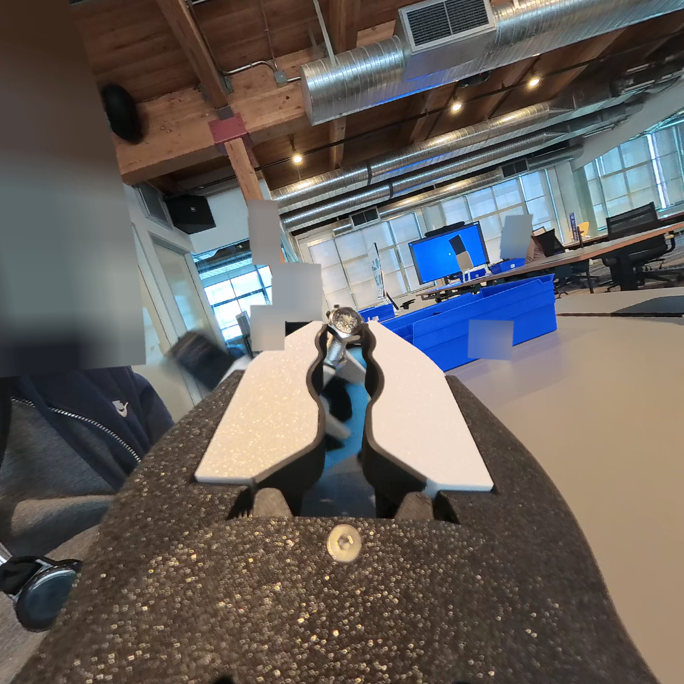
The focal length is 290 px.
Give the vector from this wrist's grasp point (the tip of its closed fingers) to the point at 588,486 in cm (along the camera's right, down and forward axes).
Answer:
(16.2, 10.4, 4.6)

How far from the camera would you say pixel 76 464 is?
0.808 feet

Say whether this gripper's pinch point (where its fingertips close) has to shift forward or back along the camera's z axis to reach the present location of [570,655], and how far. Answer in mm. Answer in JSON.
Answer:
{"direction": "back", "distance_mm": 105}

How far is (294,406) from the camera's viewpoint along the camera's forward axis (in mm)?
82

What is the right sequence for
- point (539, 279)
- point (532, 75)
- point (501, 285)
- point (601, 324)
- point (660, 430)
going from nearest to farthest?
point (660, 430)
point (601, 324)
point (539, 279)
point (501, 285)
point (532, 75)

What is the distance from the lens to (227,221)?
413.9 centimetres

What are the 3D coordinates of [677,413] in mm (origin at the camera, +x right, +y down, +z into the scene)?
(267, 57, 228)

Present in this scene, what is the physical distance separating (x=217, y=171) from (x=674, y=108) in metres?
7.762

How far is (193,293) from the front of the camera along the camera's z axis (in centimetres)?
390.3

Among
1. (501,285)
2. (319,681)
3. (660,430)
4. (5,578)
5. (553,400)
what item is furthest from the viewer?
(501,285)

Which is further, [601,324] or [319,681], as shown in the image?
[601,324]

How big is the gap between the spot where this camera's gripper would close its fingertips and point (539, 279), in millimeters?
554

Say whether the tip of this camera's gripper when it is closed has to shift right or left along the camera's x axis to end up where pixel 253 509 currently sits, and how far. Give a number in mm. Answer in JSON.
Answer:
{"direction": "left", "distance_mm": 19}

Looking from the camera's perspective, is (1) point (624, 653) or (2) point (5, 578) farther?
(2) point (5, 578)

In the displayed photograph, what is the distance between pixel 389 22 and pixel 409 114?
1331 millimetres

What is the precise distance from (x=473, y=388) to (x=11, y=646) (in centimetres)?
44.9

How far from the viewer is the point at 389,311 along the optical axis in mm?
2038

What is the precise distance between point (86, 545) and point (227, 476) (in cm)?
24.6

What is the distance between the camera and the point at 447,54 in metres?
2.262

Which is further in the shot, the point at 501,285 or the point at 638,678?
the point at 501,285

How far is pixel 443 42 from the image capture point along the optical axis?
7.002 feet

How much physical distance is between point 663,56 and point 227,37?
6429 millimetres

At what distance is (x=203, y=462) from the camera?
2.59 inches

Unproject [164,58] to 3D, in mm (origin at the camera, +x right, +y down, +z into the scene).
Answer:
(-1494, -2382, 2409)

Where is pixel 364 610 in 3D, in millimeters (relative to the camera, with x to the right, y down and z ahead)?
(3, 40, 43)

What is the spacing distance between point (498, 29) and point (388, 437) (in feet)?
11.729

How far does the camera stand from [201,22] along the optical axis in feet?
7.399
